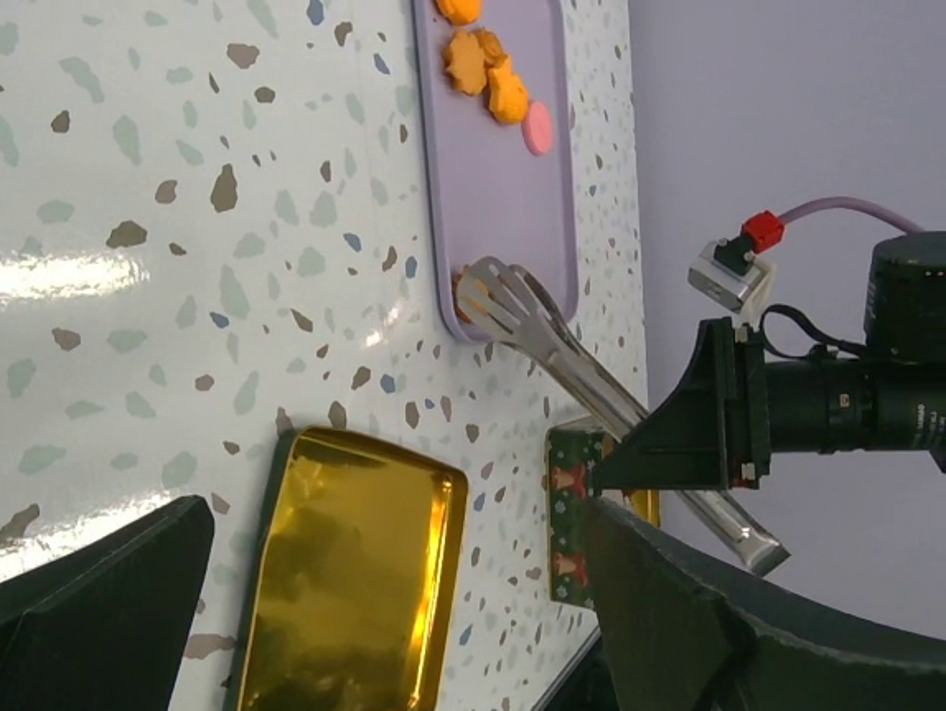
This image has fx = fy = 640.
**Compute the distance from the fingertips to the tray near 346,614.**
0.264 meters.

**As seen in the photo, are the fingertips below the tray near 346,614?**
No.

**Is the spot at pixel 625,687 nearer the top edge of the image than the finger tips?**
No.

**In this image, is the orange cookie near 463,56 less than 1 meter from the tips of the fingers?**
Yes.

